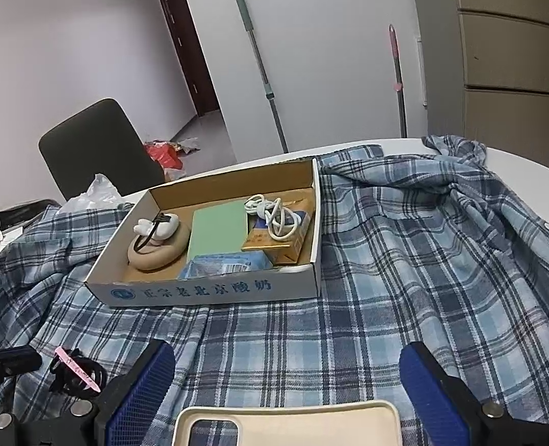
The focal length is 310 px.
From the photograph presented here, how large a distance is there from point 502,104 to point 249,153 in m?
1.139

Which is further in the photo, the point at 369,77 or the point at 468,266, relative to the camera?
the point at 369,77

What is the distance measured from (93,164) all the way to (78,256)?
0.804 meters

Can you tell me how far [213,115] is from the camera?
3.935 m

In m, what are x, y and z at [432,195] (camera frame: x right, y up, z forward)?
(0.169, 0.033, 0.307)

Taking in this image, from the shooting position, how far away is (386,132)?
136.7cm

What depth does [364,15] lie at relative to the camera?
1068 mm

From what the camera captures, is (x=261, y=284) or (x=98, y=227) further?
(x=98, y=227)

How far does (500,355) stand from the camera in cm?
16.4

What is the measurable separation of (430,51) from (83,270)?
1324 mm

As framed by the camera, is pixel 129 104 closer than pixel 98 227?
No

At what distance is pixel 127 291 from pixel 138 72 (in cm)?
324.4

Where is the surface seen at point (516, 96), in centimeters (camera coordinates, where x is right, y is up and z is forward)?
(76.8, 43.9, 72.7)

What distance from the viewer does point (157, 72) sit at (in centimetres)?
312.9

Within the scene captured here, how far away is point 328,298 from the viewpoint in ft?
0.824

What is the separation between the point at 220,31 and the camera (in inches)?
46.37

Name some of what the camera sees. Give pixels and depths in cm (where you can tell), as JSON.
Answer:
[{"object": "clip", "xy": [78, 369], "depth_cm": 22.4}, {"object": "cardboard box", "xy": [209, 292], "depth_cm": 25.9}, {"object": "white cable", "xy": [276, 218]}, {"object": "beige ring cushion", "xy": [158, 252]}, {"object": "dark chair", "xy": [97, 147], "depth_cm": 99.1}]

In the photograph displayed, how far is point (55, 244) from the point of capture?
1.199 ft
